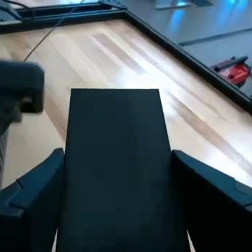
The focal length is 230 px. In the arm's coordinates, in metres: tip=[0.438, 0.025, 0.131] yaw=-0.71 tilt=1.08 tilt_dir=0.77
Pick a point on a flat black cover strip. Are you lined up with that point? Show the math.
Flat black cover strip: at (117, 161)
Where the gripper would land if lowered straight down: (127, 163)
Gap right in the image ≈ -0.008 m
Gap up in the image ≈ -0.007 m
Image right, in the arm's axes = (cos(yaw), sin(yaw)) = (cos(-0.71), sin(-0.71)) = (0.758, -0.652)
Image up, in the arm's axes = (-sin(yaw), cos(yaw)) = (0.652, 0.758)
Move = gap right × image right + gap up × image up = -0.008 × (0.758, -0.652) + (-0.007) × (0.652, 0.758) = (-0.011, 0.000) m
Goal = tip + move = (0.438, 0.025) + (-0.011, 0.000) = (0.427, 0.025) m
Distance to move = √((-0.011)² + 0.000²) = 0.011 m
Lined up (within 0.02 m)? 0.011 < 0.02, so yes
